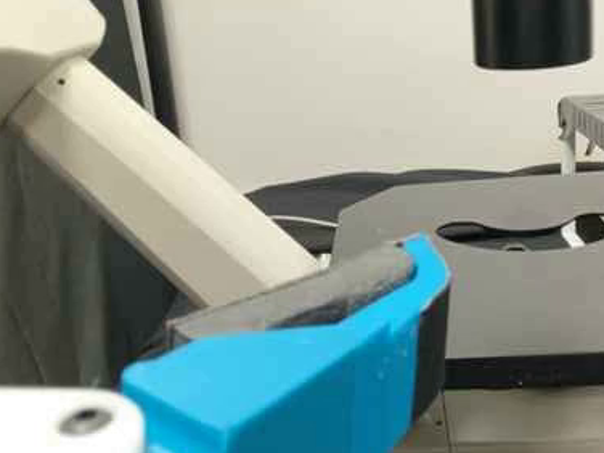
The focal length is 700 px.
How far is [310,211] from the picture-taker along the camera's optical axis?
3.287 feet

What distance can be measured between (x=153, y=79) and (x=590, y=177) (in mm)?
968

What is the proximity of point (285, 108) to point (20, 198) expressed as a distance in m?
0.460

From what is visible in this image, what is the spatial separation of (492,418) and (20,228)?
82.6 cm

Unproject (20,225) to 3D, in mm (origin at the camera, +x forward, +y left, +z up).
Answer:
(969, 374, 3)

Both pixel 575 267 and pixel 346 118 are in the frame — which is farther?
pixel 346 118

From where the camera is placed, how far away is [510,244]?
301 millimetres

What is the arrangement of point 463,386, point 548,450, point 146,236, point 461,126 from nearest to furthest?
point 463,386
point 548,450
point 146,236
point 461,126

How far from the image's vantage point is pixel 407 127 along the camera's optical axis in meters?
1.195

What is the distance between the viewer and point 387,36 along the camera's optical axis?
1.145 meters

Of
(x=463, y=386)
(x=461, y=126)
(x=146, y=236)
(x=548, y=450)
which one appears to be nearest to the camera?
(x=463, y=386)

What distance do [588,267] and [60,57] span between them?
0.733ft

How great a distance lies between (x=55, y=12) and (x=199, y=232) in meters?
0.110

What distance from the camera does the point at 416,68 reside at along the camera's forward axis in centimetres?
115.6

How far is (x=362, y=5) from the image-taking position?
1135 mm

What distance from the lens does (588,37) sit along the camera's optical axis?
0.248m

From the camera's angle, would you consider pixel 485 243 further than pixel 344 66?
No

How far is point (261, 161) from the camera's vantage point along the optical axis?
1.263 metres

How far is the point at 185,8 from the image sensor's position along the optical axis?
118.5 centimetres

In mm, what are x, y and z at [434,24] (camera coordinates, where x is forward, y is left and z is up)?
(1126, -218, 333)

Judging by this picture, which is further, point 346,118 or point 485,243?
point 346,118

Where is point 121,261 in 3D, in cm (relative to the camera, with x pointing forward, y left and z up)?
(116.0, 28.9, -5.4)

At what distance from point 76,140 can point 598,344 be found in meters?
0.210
